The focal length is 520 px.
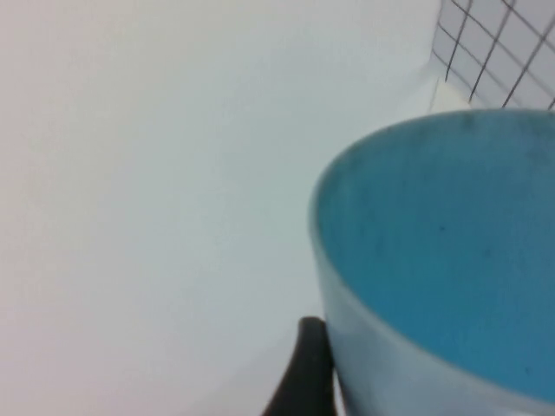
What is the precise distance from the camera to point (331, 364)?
0.341 ft
